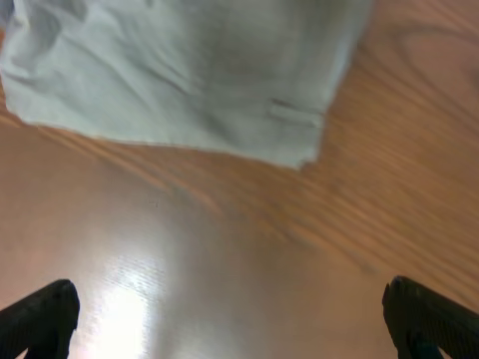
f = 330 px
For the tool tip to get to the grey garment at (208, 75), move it 2.0 centimeters to the left, 3.0 centimeters up and 22.1 centimeters forward.
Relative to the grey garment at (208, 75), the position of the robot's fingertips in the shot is lower.
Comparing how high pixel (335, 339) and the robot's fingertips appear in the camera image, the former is lower.
